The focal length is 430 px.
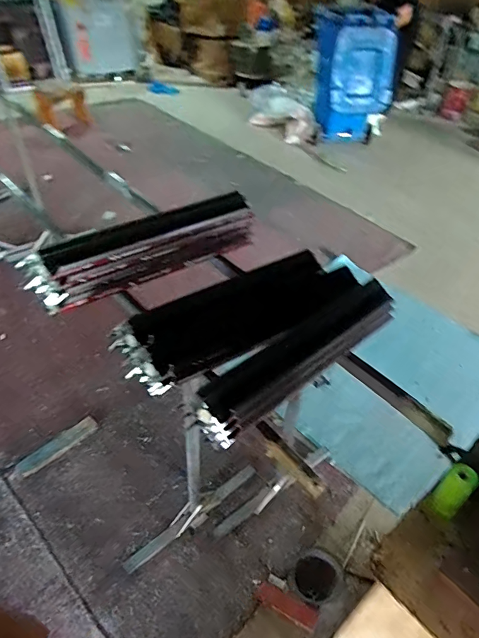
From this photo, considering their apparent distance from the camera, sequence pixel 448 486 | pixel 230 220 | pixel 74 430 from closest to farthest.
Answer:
pixel 448 486
pixel 230 220
pixel 74 430

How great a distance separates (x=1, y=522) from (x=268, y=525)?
1.027 metres

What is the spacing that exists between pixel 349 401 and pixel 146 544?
1137mm

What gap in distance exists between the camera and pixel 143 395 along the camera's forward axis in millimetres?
2070

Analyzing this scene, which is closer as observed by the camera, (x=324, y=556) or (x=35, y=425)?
(x=324, y=556)

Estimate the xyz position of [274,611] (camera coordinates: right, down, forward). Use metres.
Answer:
(0.110, 0.940, 1.270)

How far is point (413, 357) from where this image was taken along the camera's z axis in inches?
88.52

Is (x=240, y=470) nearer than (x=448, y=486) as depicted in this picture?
No

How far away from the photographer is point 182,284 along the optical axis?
4.155 feet

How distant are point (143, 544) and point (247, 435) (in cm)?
57.2

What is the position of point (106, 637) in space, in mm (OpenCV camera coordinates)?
(-431, 1033, 1307)

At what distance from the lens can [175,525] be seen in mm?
1561

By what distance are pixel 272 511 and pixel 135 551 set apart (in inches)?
21.04

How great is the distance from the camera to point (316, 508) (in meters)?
1.604

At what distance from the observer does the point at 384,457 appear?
73.07 inches

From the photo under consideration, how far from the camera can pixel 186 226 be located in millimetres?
1256

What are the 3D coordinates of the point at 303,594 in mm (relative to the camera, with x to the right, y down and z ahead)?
(221, 956, 1375)

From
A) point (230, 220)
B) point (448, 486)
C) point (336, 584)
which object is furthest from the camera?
point (336, 584)

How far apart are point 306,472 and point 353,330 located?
1.081 feet

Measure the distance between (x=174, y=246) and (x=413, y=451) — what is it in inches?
55.29

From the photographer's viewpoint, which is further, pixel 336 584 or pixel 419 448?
pixel 419 448

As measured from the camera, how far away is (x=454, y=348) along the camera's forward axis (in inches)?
87.08

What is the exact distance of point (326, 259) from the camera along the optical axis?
2.773 meters
